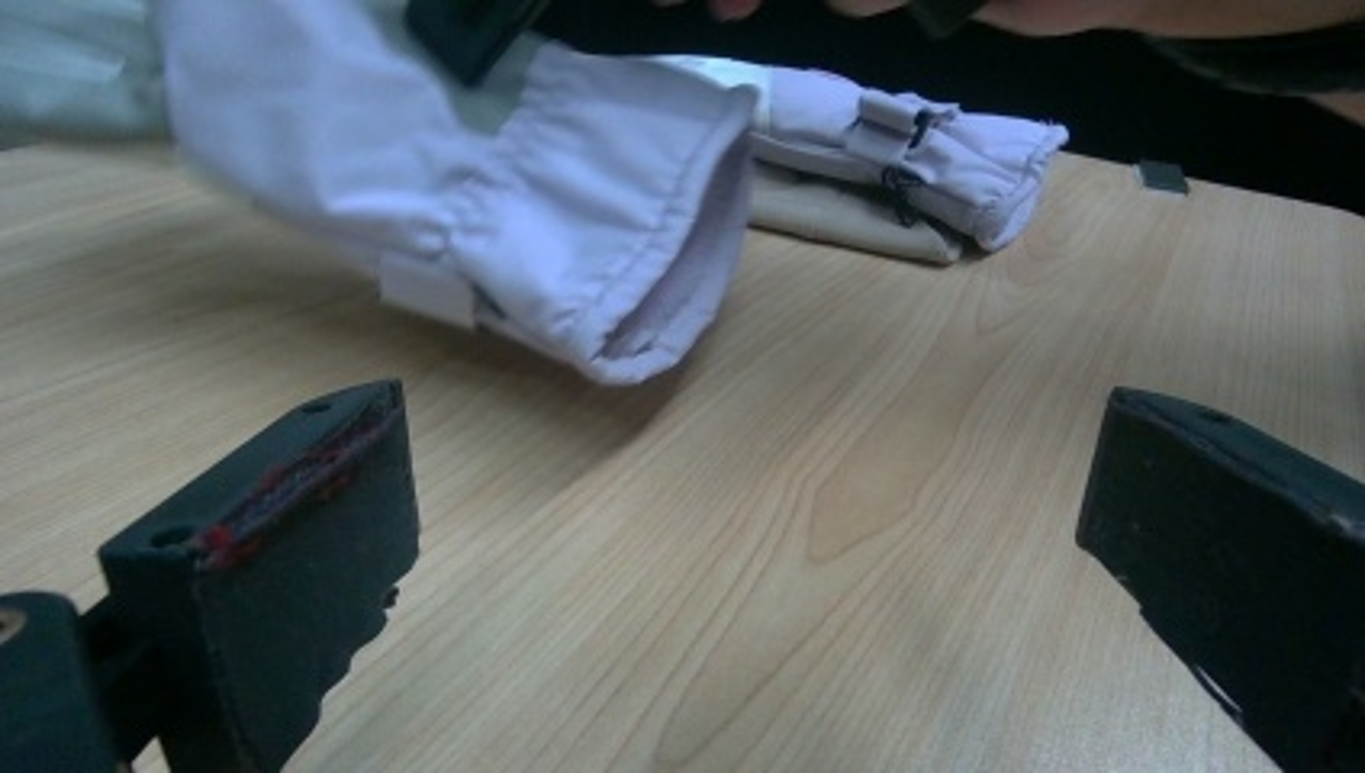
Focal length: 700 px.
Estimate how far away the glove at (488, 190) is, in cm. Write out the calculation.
Real size ≈ 16.2 cm
Opposite edges: (173, 119), (738, 248)
Size in the image = √((738 - 173)² + (248 - 119)²) = 580 px
Depth = focal length × real size / size in the image = 700 × 16.2 / 580 = 19.6 cm
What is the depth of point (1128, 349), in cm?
24.3
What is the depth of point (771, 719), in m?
0.13
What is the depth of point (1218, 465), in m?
0.07
